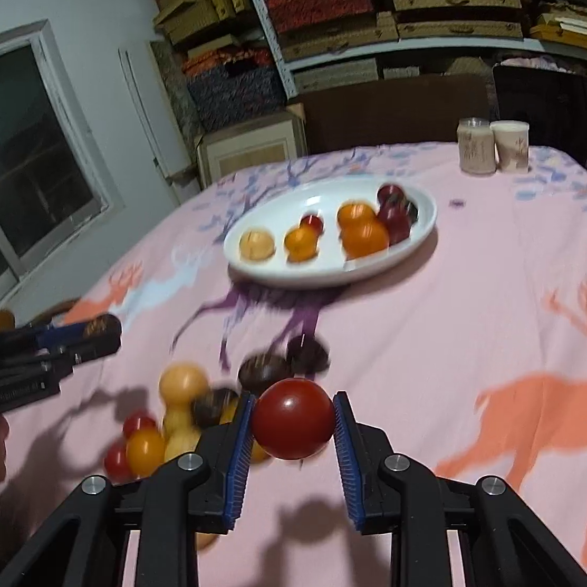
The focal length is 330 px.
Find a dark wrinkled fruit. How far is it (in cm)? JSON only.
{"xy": [306, 354], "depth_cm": 23.5}
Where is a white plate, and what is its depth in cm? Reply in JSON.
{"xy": [323, 196], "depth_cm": 45.9}
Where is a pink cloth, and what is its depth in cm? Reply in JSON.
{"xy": [464, 325], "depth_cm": 23.2}
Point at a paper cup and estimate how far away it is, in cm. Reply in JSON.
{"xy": [510, 134], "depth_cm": 37.0}
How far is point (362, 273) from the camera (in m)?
0.288
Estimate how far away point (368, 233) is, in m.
0.291
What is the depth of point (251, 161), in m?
1.469
